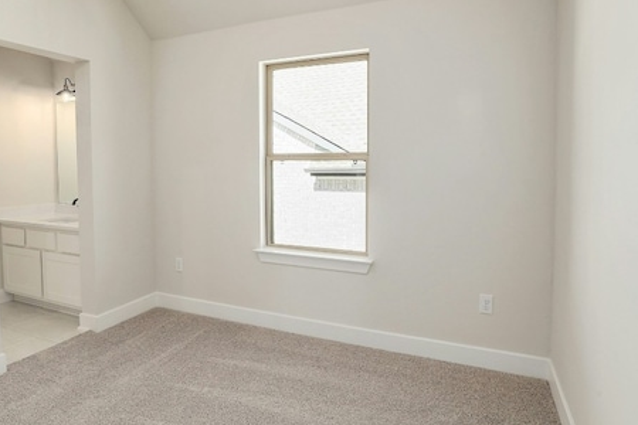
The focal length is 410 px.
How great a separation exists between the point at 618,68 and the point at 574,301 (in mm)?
1076

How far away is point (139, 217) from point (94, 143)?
29.6 inches

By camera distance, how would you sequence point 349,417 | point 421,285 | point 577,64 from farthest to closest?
1. point 421,285
2. point 349,417
3. point 577,64

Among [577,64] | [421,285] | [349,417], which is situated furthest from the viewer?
[421,285]

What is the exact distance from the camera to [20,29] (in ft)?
8.20

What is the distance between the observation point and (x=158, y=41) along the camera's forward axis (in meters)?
3.47

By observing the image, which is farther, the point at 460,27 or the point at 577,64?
the point at 460,27

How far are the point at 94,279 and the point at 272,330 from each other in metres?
1.43

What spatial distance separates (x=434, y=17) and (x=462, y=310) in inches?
73.9

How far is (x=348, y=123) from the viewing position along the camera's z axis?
297 centimetres

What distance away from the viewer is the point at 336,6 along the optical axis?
278 cm

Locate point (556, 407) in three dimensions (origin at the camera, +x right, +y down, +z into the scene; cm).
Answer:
(124, 101, 226)

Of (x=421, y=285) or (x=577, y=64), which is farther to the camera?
(x=421, y=285)

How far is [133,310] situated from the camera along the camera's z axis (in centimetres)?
352

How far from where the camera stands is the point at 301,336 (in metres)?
3.16

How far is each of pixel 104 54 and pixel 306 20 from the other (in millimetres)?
1600

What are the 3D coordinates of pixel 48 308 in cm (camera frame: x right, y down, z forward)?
(-245, 86, 374)

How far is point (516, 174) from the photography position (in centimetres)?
248

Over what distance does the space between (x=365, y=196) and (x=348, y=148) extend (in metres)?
0.37

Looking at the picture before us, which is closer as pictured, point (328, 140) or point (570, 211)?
point (570, 211)

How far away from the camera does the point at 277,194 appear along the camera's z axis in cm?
332

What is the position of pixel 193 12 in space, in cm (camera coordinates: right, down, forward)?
(-99, -158, 311)

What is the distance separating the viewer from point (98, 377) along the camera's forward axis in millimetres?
2544
